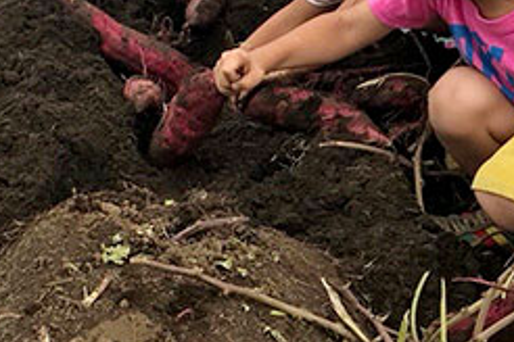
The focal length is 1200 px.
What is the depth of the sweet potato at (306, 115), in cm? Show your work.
Opposite edges: (241, 103), (391, 142)
Actual span ≈ 33.4 cm
Apparent span = √((391 − 241)² + (142 − 103)²) = 155 px
Distance from the camera = focal length × actual span / apparent span = 1200 × 33.4 / 155 = 258.6 cm
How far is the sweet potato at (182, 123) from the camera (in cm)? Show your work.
Opposite edges: (215, 84), (154, 161)
Actual span ≈ 20.6 cm
Apparent span = √((215 − 154)² + (161 − 84)²) = 98 px
Distance from the camera = focal length × actual span / apparent span = 1200 × 20.6 / 98 = 252.2 cm
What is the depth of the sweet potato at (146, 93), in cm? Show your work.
Opposite edges: (122, 95), (165, 95)
Actual span ≈ 9.4 cm
Apparent span = 165 − 122 = 43 px
Distance from the camera = focal length × actual span / apparent span = 1200 × 9.4 / 43 = 262.3 cm
